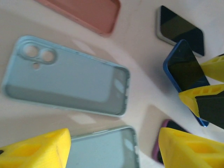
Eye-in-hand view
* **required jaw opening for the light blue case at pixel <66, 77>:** 7.5 centimeters
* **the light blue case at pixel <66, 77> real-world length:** 15.6 centimeters
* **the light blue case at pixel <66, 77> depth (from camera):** 17.5 centimeters
